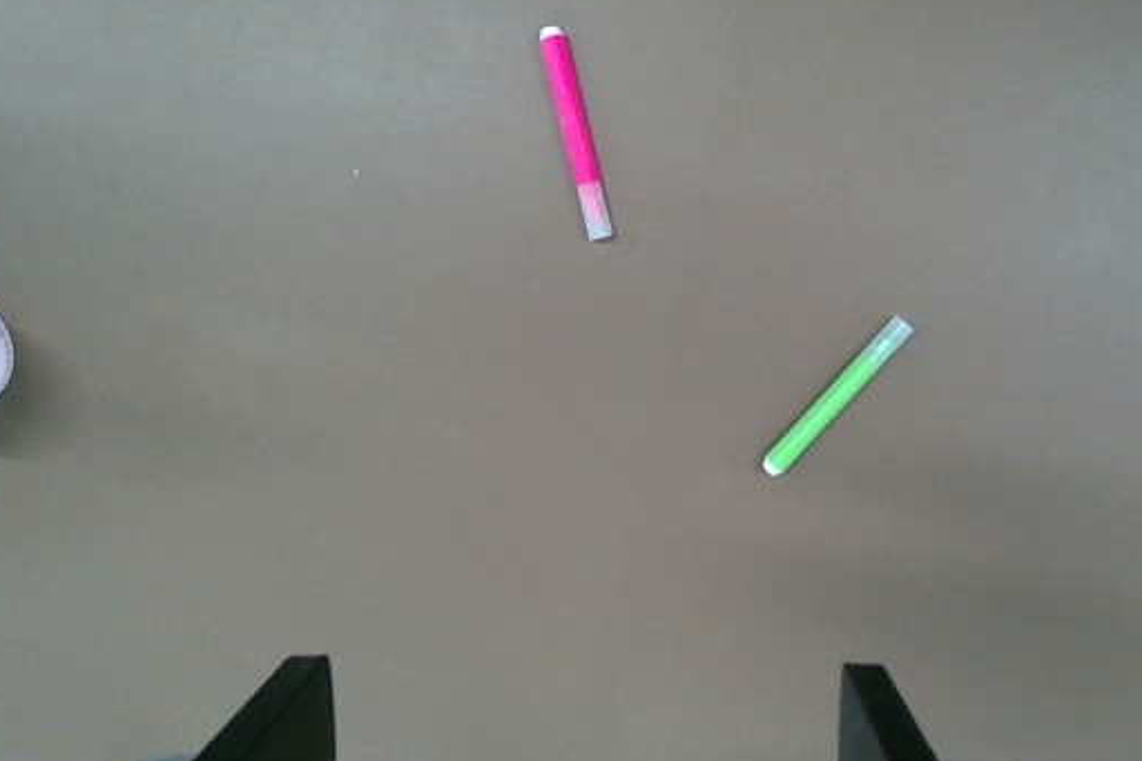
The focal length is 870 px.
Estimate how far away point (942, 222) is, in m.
0.547
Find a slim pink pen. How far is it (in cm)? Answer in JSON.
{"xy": [560, 65], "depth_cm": 53.3}
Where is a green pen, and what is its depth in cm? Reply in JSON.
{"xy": [893, 338], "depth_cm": 55.1}
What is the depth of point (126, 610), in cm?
62.8
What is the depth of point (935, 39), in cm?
52.7
